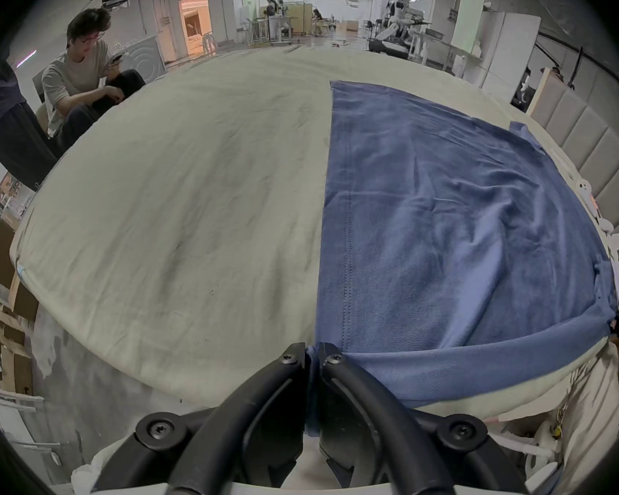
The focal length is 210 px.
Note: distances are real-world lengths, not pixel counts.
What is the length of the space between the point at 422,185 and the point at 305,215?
11.6cm

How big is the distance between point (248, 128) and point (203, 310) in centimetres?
20.4

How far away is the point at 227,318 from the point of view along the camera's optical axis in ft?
0.389

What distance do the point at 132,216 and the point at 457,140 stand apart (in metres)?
0.408

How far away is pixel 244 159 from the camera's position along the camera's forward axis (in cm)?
18.5

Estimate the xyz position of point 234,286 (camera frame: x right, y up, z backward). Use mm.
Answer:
(-48, -25, -127)

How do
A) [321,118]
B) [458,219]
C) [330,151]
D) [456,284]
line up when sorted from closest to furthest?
[456,284]
[458,219]
[330,151]
[321,118]

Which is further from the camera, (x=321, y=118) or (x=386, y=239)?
(x=321, y=118)

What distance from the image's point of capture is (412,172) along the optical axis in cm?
18.1

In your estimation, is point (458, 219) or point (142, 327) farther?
point (458, 219)

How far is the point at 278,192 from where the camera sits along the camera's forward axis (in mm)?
164

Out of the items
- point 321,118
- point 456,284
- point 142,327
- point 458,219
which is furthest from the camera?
point 321,118

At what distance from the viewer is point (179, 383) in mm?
97

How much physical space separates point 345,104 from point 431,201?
0.191m

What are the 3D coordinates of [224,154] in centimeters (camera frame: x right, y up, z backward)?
(-8.7, 9.5, -19.1)

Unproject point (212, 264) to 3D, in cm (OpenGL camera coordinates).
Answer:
(-6.6, -1.2, -13.3)

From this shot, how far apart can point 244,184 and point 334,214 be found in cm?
8.0

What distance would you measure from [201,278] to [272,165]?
4.54 inches

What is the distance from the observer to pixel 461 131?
0.808 feet

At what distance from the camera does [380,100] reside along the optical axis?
0.268m

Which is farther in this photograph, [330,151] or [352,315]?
[330,151]

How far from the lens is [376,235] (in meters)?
0.145

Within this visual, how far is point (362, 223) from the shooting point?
0.496 ft
